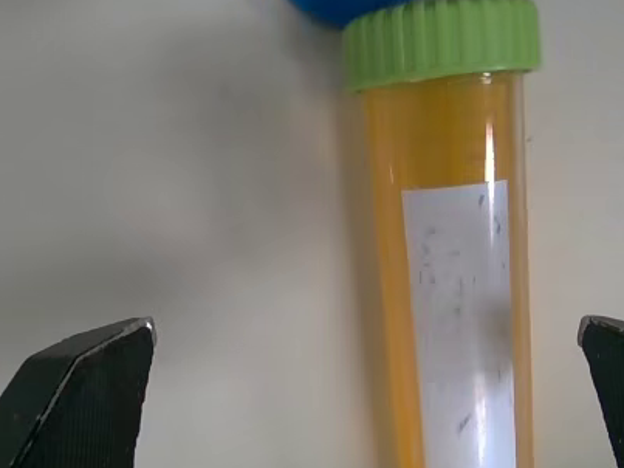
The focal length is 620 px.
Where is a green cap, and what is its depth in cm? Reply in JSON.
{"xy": [471, 34], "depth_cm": 10.0}
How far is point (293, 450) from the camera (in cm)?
14.3
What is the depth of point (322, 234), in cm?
13.3
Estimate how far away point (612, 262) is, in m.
0.129
